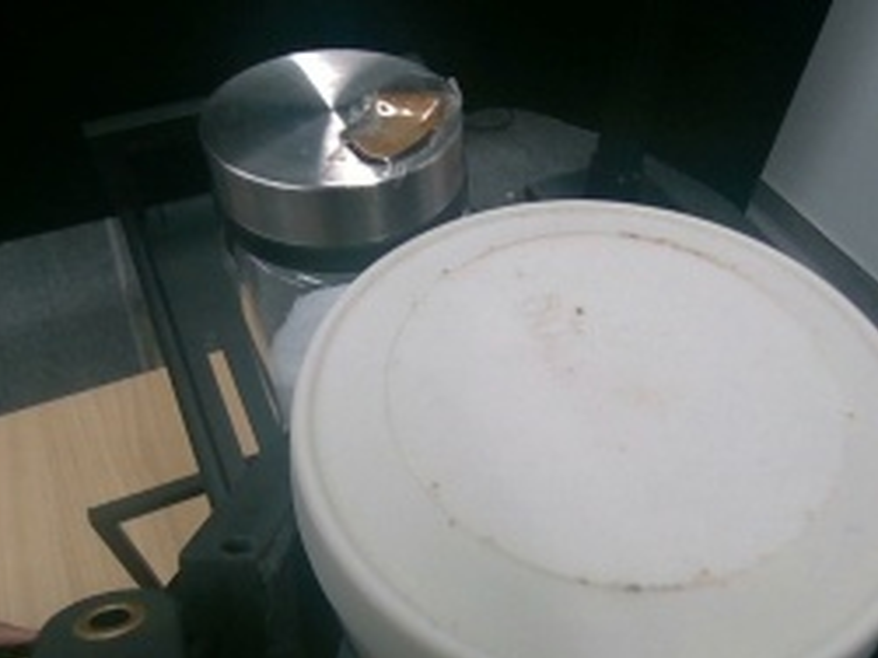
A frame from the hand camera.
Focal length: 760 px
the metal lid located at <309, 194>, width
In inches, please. 2.2 inches
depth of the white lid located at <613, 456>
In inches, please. 2.6 inches
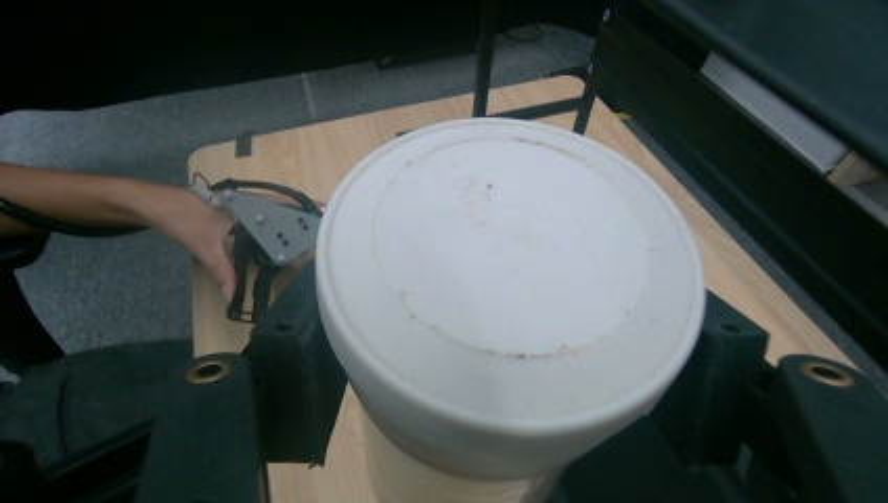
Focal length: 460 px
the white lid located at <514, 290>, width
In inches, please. 2.2 inches
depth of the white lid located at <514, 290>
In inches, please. 2.5 inches
